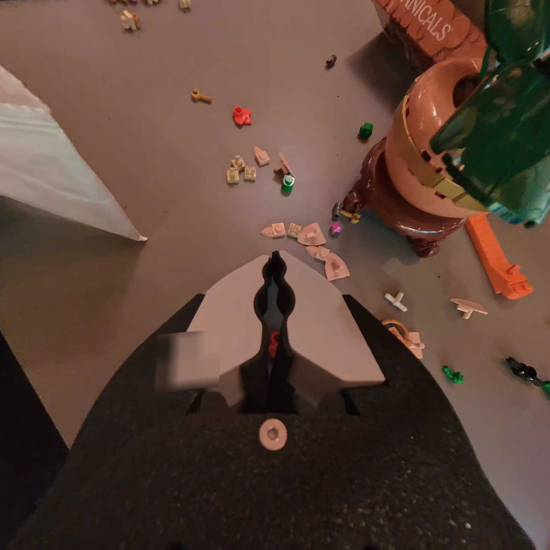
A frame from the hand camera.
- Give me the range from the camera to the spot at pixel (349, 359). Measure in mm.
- About 69 mm from the camera.
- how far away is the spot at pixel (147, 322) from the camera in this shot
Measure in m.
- It's 0.131 m away.
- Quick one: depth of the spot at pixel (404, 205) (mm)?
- Estimated at 144 mm.
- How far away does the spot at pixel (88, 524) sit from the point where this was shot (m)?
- Depth: 0.038 m.
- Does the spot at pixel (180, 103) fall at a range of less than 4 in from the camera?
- nope
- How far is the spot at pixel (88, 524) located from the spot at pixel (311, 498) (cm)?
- Roughly 3.7 cm in a straight line.
